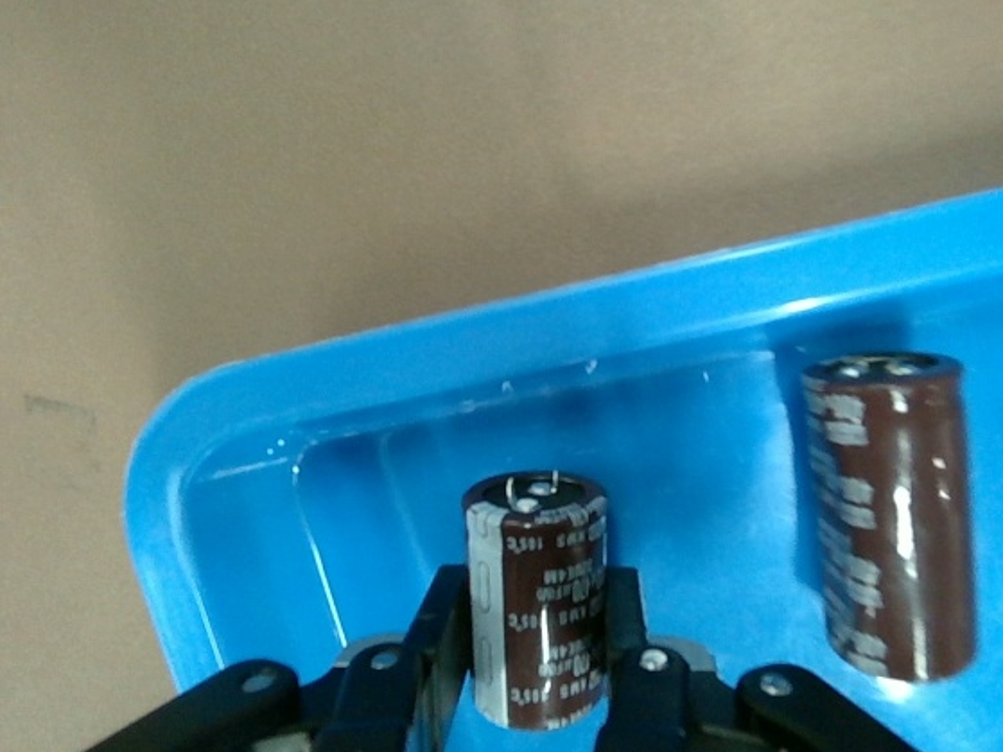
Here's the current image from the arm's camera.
Q1. Pick the farther one: the brown capacitor @ (887, 419) or the tray @ (296, 478).
A1. tray

Q2. I'd like the real length of the brown capacitor @ (887, 419), please. (Unit: cm)
A2. 6.4

Q3. How broad is the brown capacitor @ (887, 419) (cm)?
A3. 2.7

Q4. The tray @ (296, 478) and the brown capacitor @ (887, 419): distance (cm)?
A4. 13.3

